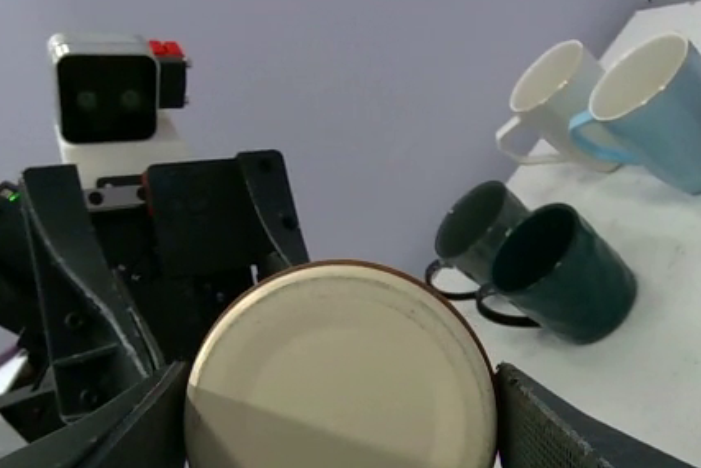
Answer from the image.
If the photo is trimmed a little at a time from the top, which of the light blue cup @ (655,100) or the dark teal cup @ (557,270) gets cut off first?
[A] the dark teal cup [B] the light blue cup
B
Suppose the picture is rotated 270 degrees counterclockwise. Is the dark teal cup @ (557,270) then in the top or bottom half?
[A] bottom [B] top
A
